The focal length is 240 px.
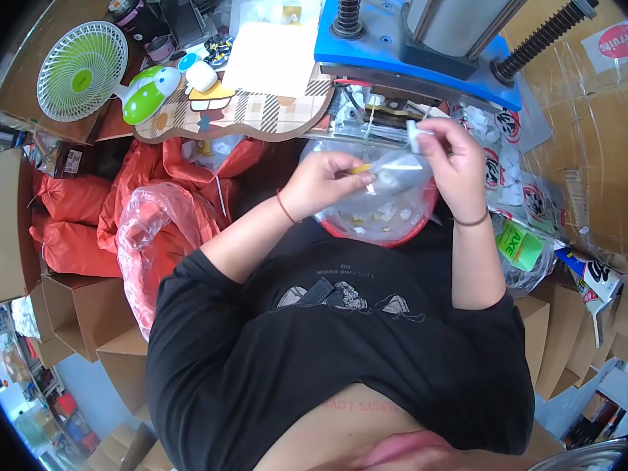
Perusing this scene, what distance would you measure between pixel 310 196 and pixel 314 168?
3.8cm

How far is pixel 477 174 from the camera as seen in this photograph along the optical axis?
0.722 feet

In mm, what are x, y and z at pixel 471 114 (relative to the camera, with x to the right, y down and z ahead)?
(302, -235, 349)

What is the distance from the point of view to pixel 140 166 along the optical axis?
23.64 inches

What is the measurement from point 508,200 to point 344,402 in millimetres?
456

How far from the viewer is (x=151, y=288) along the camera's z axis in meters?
0.43

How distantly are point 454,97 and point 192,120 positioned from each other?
48.5 centimetres

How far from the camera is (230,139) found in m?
0.58

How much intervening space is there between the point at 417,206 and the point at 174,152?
66.1cm

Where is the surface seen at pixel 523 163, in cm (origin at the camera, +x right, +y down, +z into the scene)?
(35.8, -12.6, 28.4)

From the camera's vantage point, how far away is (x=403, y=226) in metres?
0.63

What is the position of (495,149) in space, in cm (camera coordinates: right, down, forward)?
(36.5, -17.7, 36.4)

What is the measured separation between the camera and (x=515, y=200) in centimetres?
35.1

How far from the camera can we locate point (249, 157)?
1.871 feet

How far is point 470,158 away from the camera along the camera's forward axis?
0.21 meters

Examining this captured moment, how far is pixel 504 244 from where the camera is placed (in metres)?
0.41

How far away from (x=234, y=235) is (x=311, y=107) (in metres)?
0.27

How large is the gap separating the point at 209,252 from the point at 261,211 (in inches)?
3.93
